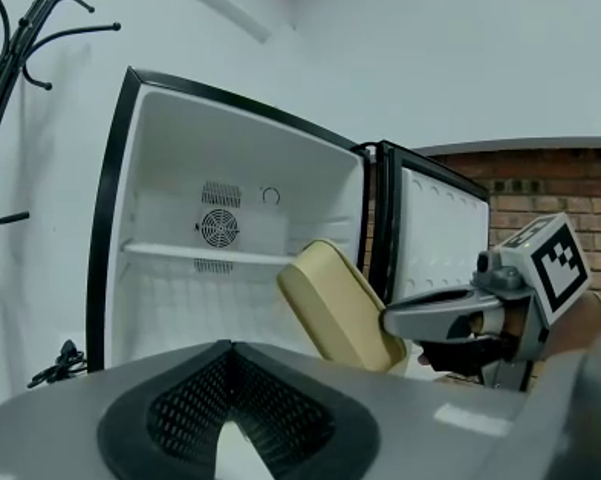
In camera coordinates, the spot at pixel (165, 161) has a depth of 38 centimetres.
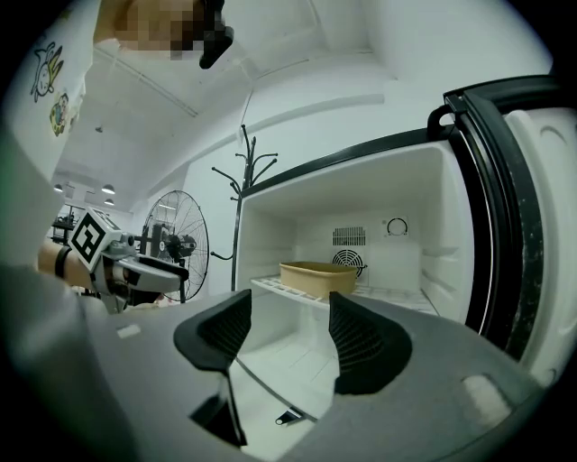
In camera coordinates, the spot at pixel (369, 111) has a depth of 68 centimetres.
